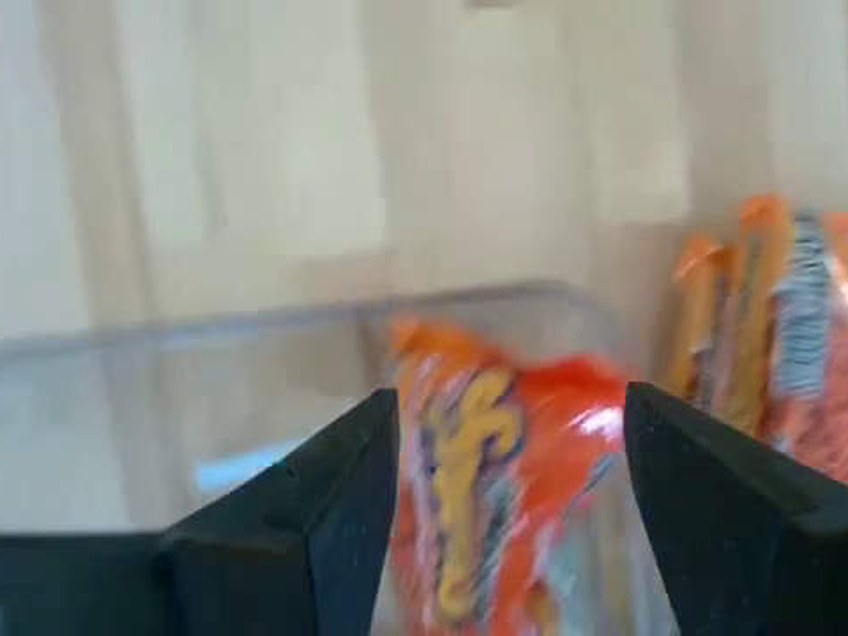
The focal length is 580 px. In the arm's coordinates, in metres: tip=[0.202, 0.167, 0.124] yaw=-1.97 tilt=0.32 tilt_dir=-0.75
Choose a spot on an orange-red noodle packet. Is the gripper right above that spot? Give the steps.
Orange-red noodle packet: at (500, 467)
Spot straight below the gripper: (456, 362)
Gap right in the picture ≈ 0.014 m
Gap up in the picture ≈ -0.034 m
Picture right, in the arm's axes = (cos(yaw), sin(yaw)) = (cos(-1.97), sin(-1.97)) = (-0.389, -0.921)
Picture up, in the arm's axes = (-sin(yaw), cos(yaw)) = (0.921, -0.389)
Move = gap right · picture right + gap up · picture up = 0.014 · (-0.389, -0.921) + (-0.034) · (0.921, -0.389) = (-0.037, 0.000) m
Target = tip + move = (0.202, 0.167) + (-0.037, 0.000) = (0.165, 0.167) m
Length of the move = √((-0.037)² + 0.000²) = 0.037 m
Lined up (within 0.02 m)? 0.037 ≥ 0.02, so no
